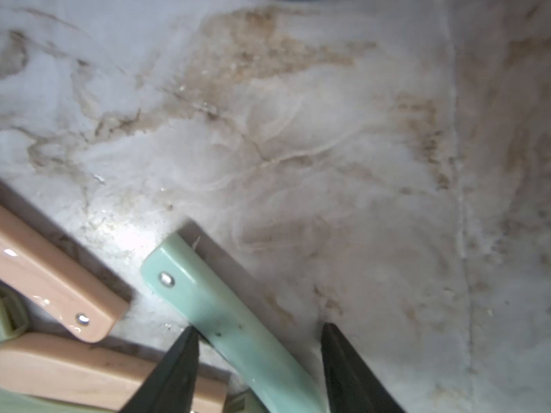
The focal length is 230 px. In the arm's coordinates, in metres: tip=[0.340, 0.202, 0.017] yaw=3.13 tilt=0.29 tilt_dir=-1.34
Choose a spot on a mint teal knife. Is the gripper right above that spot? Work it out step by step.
Mint teal knife: at (208, 304)
Where the gripper would land: (262, 337)
Error right in the picture ~ -0.019 m
Error up in the picture ~ 0.019 m
Picture right, in the arm's axes = (cos(yaw), sin(yaw)) = (cos(3.13), sin(3.13)) = (-1.000, 0.012)
Picture up, in the arm's axes = (-sin(yaw), cos(yaw)) = (-0.012, -1.000)
Move = error right * picture right + error up * picture up = -0.019 * (-1.000, 0.012) + 0.019 * (-0.012, -1.000) = (0.019, -0.019) m
Goal = tip + move = (0.340, 0.202) + (0.019, -0.019) = (0.359, 0.183) m
Length of the move = sqrt(0.019**2 + (-0.019)**2) = 0.027 m
Lined up (within 0.02 m)? 0.027 >= 0.02, so no
